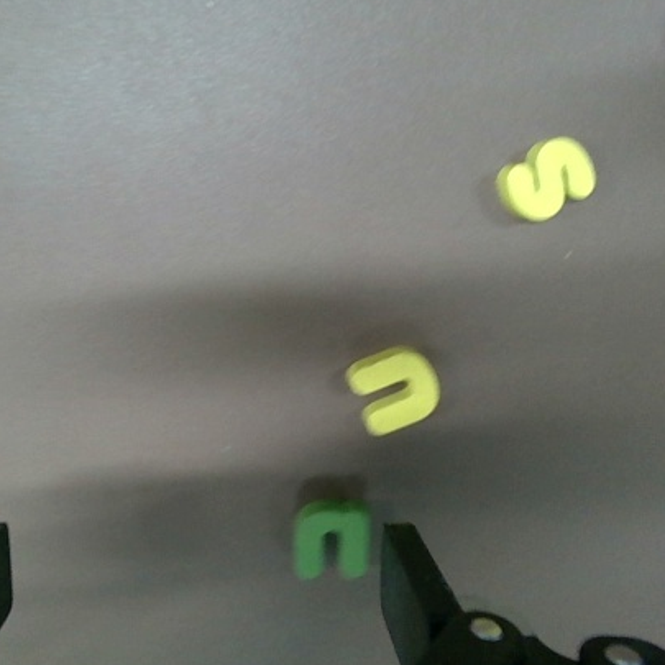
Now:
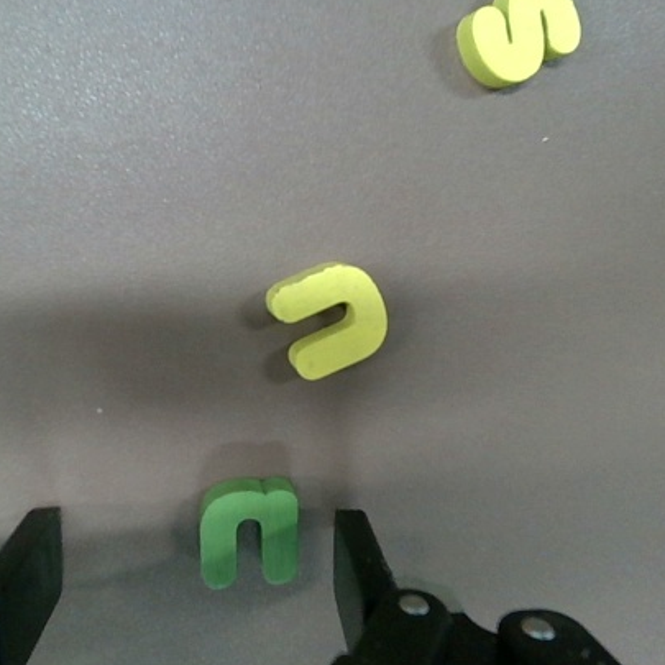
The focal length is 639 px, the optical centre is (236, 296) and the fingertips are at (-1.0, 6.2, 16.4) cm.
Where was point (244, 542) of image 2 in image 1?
[329, 547]
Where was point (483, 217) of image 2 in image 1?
[515, 320]
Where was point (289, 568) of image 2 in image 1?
[361, 567]
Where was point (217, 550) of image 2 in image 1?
[307, 552]
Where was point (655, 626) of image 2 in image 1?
[657, 631]
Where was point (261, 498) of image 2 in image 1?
[342, 516]
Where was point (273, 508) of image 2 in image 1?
[350, 523]
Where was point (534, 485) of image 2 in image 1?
[555, 517]
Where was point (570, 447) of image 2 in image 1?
[586, 491]
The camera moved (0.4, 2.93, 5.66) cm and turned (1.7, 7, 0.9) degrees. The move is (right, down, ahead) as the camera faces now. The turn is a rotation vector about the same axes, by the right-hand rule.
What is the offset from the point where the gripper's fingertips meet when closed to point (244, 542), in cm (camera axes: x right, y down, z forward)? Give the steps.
Match in image 1: (329, 547)
Lens distortion: small
With the camera's turn undone = (329, 547) rotated by (-1.7, -7, -0.9) degrees = (255, 565)
Shift in y = 565 − 542 = 23 px
Pixels from centre = 565 − 296 = 269 px
Depth = (focal length × move down − pixels from centre × move ahead) ÷ shift = (639 × 2.93 − 269 × 5.66) ÷ 23 = (1872.27 − 1522.54) ÷ 23 = 349.73 ÷ 23 = 15.2 cm
Right of the camera = (x − centre x) × depth ÷ focal length = (244 − 236) × 15.2 ÷ 639 = 0.2 cm
Down from the camera = (y − centre y) × depth ÷ focal length = (542 − 296) × 15.2 ÷ 639 = 5.9 cm
Offset = (right, down, depth) − fingertips = (0.2, 5.9, 15.2) − (-1.0, 6.2, 16.4) = (1.2, -0.3, -1.2) cm
Between the fingers? yes
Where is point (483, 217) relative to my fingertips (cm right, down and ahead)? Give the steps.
Match in image 1: (515, 320)
Lens distortion: small
With the camera's turn undone = (515, 320) rotated by (-1.7, -7, -0.9) degrees = (427, 334)
Shift in y = 334 − 217 = 117 px
Pixels from centre = 334 − 296 = 38 px
Depth = (focal length × move down − pixels from centre × move ahead) ÷ shift = (639 × 2.93 − 38 × 5.66) ÷ 117 = (1872.27 − 215.08) ÷ 117 = 1657.19 ÷ 117 = 14.2 cm
Right of the camera = (x − centre x) × depth ÷ focal length = (483 − 236) × 14.2 ÷ 639 = 5.5 cm
Down from the camera = (y − centre y) × depth ÷ focal length = (217 − 296) × 14.2 ÷ 639 = -1.8 cm
Offset = (right, down, depth) − fingertips = (5.5, -1.8, 14.2) − (-1.0, 6.2, 16.4) = (6.5, -8.0, -2.2) cm
Between the fingers? no
